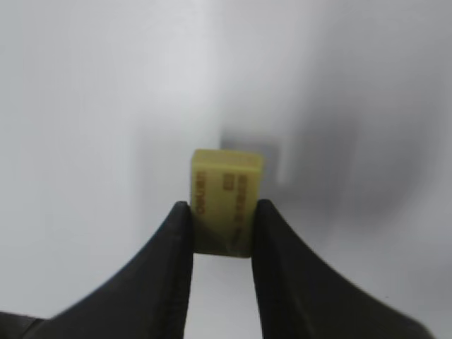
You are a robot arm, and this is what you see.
Depth estimate for the eraser, please.
[A] 58 millimeters
[B] 101 millimeters
[C] 33 millimeters
B
Teleop here, how wide is the eraser so I can set the jaws?
[A] 20 millimeters
[B] 39 millimeters
A
How long do you think the eraser is?
[A] 23 millimeters
[B] 33 millimeters
[C] 16 millimeters
B
